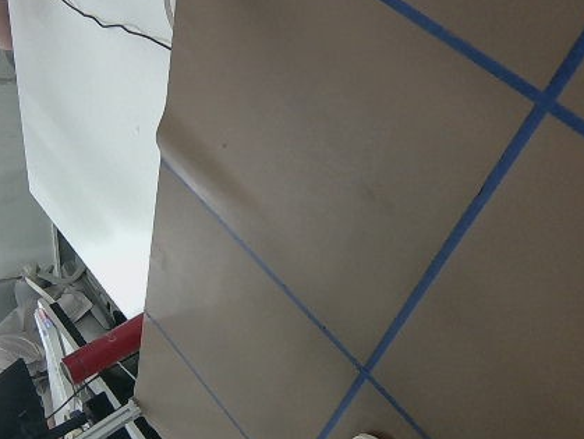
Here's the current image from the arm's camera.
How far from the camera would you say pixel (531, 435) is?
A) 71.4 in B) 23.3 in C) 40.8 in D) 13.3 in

B

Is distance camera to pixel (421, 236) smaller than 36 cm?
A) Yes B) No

B

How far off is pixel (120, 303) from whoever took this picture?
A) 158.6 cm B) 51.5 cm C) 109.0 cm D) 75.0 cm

A

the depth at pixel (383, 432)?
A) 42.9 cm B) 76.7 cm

B

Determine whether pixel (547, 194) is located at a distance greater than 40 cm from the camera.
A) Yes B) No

A

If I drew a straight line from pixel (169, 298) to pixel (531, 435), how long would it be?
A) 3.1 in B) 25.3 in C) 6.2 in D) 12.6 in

B

